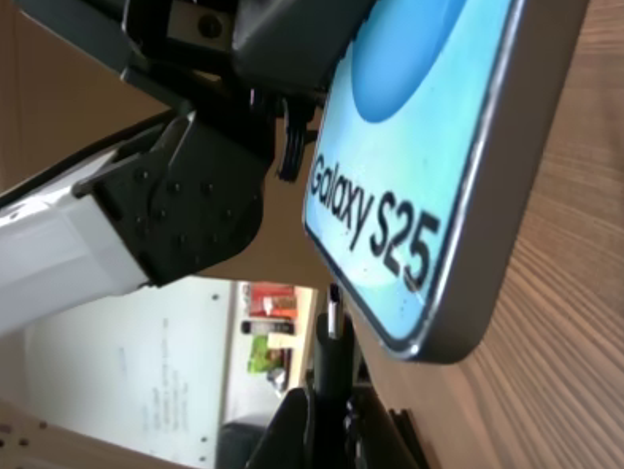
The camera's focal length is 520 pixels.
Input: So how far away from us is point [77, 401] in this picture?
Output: 267 centimetres
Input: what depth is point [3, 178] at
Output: 87 centimetres
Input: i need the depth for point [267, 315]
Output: 236 centimetres
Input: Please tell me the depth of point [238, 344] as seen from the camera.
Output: 251 centimetres
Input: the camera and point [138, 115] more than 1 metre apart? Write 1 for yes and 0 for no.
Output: 0
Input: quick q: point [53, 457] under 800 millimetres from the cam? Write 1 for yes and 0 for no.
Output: 1
